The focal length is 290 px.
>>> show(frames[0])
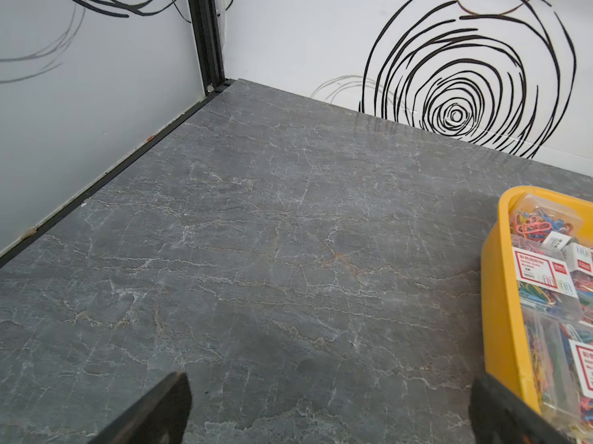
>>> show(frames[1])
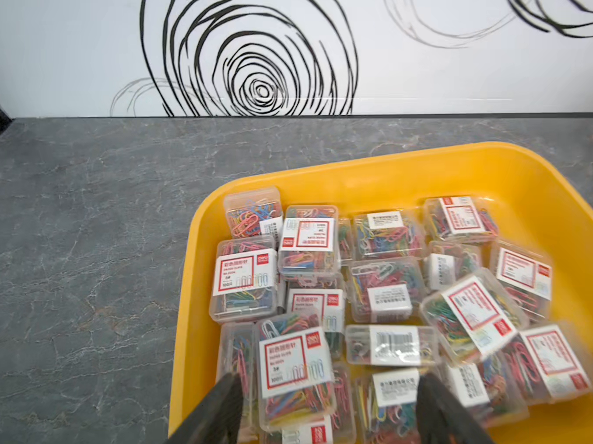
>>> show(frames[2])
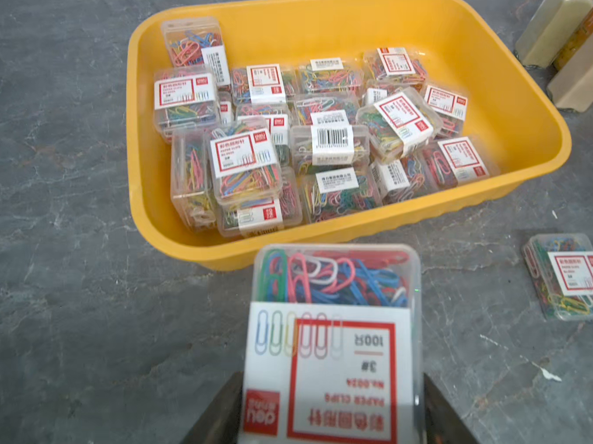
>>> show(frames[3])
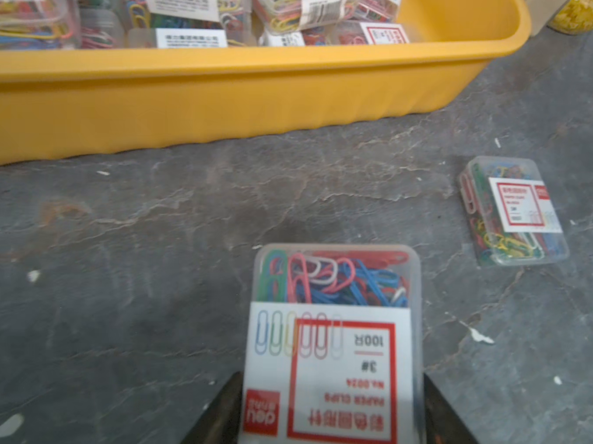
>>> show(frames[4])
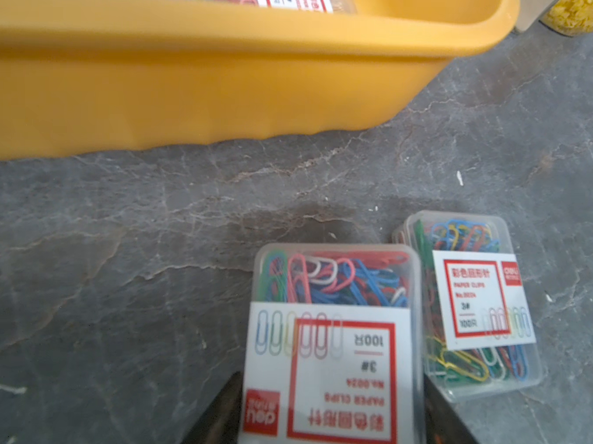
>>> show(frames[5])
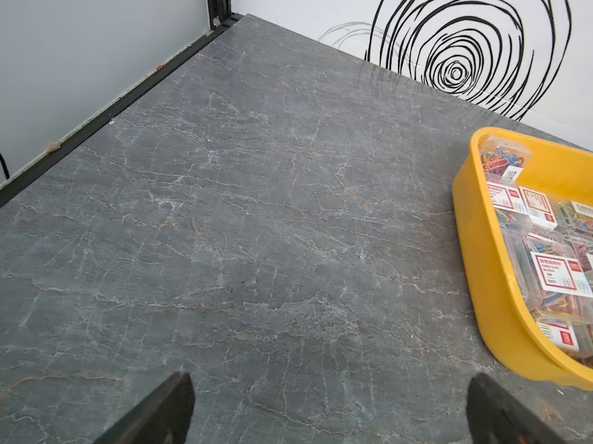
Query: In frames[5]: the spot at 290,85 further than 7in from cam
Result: Yes.
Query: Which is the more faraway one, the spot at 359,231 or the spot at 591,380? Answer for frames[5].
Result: Comparing the spot at 359,231 with the spot at 591,380, the object at greater depth is the spot at 359,231.
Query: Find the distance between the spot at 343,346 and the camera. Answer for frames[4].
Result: The spot at 343,346 has a depth from the camera of 3.0in.
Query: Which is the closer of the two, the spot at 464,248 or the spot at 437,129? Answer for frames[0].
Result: Of the spot at 464,248 and the spot at 437,129, the shallower in depth is the spot at 464,248.
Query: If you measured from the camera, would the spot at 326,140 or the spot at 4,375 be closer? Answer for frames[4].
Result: Between the spot at 326,140 and the spot at 4,375, the one more in the foreground is the spot at 4,375.
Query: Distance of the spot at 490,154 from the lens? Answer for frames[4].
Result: The spot at 490,154 appears at a camera distance of 6.9in.
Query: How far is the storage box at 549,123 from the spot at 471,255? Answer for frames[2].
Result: In the real scene, the storage box at 549,123 and the spot at 471,255 are separated by 5.1in, point to point.
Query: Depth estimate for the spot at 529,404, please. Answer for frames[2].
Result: In camera coordinates, the spot at 529,404 has a depth of 8.1in.
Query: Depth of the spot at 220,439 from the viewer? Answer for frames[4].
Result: The photo places the spot at 220,439 at a depth of 2.9in.
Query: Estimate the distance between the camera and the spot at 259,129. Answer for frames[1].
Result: Judging by eye, the spot at 259,129 is 17.6in from the camera.
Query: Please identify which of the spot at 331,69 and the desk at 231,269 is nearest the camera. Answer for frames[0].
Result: Looking at the spot at 331,69 and the desk at 231,269, what sits nearer the lens is the desk at 231,269.
